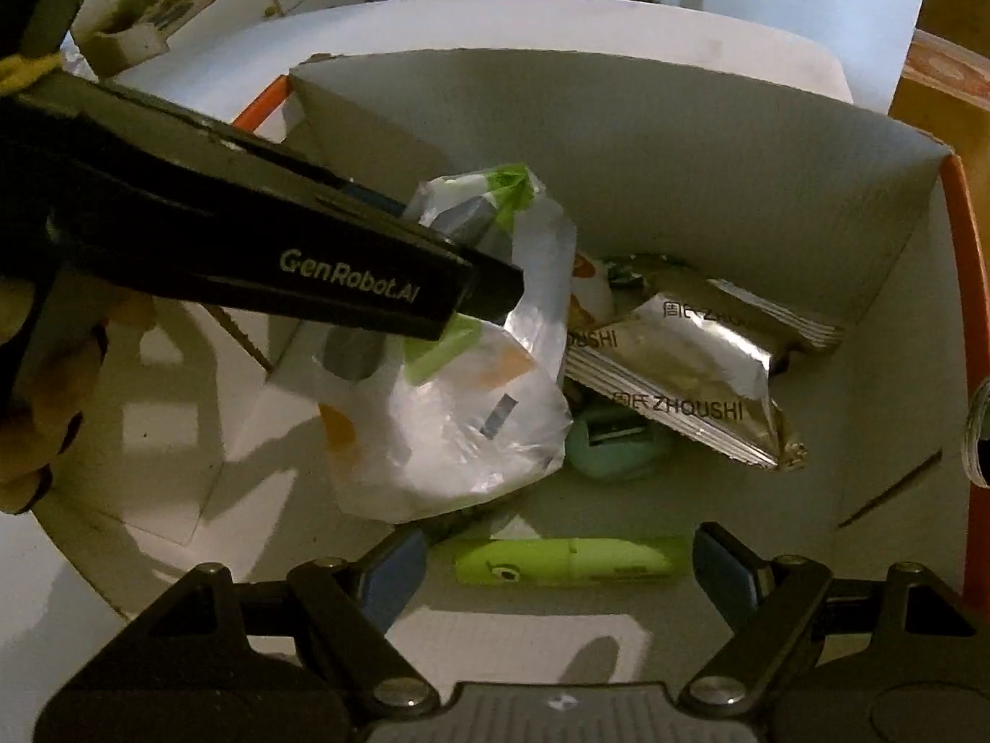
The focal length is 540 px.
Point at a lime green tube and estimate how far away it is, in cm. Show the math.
Position in the image: (547, 562)
Edge pixels: (568, 538), (569, 586)
Size in the image = sqrt((569 - 568)**2 + (586 - 538)**2) = 48 px
Real size ~ 1.7 cm
Depth = focal length * real size / size in the image = 540 * 1.7 / 48 = 19.1 cm
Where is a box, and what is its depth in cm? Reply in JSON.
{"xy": [811, 201], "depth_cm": 18.2}
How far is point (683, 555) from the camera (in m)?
0.184
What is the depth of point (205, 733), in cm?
4.1
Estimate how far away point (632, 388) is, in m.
0.180
